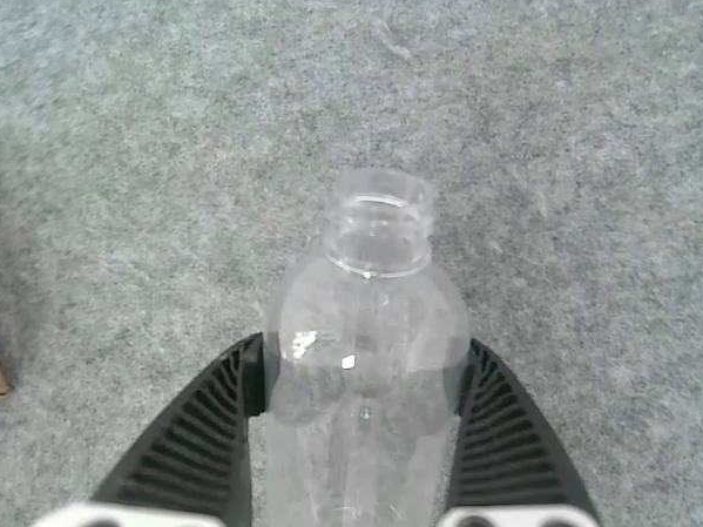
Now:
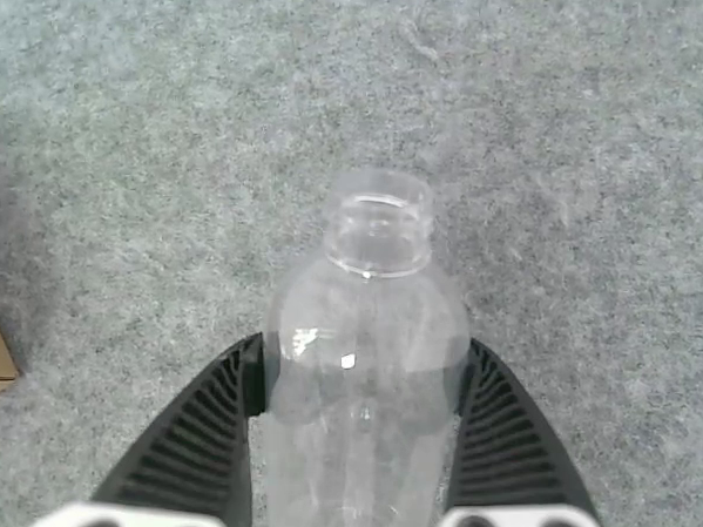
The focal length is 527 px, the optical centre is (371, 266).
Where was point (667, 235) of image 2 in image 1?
[645, 221]
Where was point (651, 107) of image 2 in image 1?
[624, 95]
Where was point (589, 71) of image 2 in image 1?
[561, 62]
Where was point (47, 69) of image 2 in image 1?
[26, 86]
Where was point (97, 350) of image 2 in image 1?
[87, 361]
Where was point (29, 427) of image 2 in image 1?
[23, 441]
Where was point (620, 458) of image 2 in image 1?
[607, 444]
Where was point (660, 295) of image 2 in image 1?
[640, 281]
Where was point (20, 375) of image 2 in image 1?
[12, 389]
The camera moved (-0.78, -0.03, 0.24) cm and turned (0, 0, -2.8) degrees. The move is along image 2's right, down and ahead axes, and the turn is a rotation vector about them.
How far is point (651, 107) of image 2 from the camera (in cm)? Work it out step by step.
Match in image 1: (624, 95)
Lens distortion: small
Corrected for the turn = (624, 95) rotated by (0, 0, 2.8) degrees = (632, 108)
Shift in x = 632 - 651 = -19 px
Pixels from centre = 632 - 371 = 261 px
Depth = (focal length · move right - pixels from centre · move ahead) / shift = (527 · (-0.78) - 261 · 0.24) / (-19) = (-411.06 - 62.64) / (-19) = -473.7 / (-19) = 24.9 cm
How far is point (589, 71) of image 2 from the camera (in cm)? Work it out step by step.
Match in image 1: (561, 62)
Lens distortion: small
Corrected for the turn = (561, 62) rotated by (0, 0, 2.8) degrees = (571, 72)
Shift in x = 571 - 589 = -18 px
Pixels from centre = 571 - 371 = 200 px
Depth = (focal length · move right - pixels from centre · move ahead) / shift = (527 · (-0.78) - 200 · 0.24) / (-18) = (-411.06 - 48) / (-18) = -459.06 / (-18) = 25.5 cm
